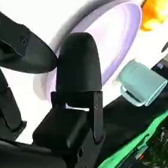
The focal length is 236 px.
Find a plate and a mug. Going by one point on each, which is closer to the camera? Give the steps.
Plate: at (110, 32), depth ≈ 37.2 cm
Mug: at (141, 83), depth ≈ 54.7 cm
Compare the depths: 37.2 < 54.7
Closer: plate
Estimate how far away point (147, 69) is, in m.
0.562
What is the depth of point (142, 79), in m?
0.549
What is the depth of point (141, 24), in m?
0.421
